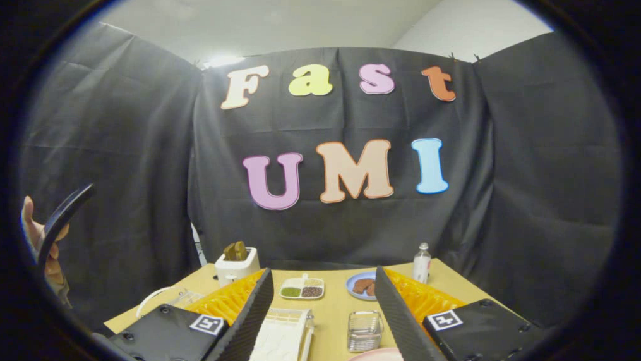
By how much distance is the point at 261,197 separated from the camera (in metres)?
0.989

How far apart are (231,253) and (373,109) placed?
96.8 cm

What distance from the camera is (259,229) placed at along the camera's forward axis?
982mm

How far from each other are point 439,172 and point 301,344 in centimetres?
98.9

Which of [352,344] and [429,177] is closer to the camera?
[352,344]

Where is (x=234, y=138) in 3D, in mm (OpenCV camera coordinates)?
(-460, -265, 1027)

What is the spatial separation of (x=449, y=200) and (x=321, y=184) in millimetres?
648

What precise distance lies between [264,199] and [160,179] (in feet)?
1.975

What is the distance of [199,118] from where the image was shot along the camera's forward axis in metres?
1.044

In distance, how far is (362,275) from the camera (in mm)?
706

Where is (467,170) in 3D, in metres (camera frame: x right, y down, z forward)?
(0.739, -0.070, 0.859)

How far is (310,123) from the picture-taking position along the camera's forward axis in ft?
3.237

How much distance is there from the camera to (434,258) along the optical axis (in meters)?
0.803

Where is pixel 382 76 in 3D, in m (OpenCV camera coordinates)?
(0.334, -0.659, 0.970)

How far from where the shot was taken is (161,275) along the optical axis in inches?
28.23

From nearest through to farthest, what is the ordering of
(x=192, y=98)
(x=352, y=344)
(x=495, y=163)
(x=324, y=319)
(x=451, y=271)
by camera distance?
(x=352, y=344) < (x=324, y=319) < (x=451, y=271) < (x=495, y=163) < (x=192, y=98)

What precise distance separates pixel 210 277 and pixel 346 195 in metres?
0.775

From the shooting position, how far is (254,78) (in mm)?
1035

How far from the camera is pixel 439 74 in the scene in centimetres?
93.3

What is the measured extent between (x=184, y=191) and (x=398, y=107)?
1283 mm

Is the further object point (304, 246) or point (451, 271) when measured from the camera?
point (304, 246)

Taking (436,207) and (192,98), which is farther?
(192,98)

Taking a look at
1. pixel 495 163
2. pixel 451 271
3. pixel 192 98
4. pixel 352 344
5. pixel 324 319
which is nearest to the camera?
pixel 352 344
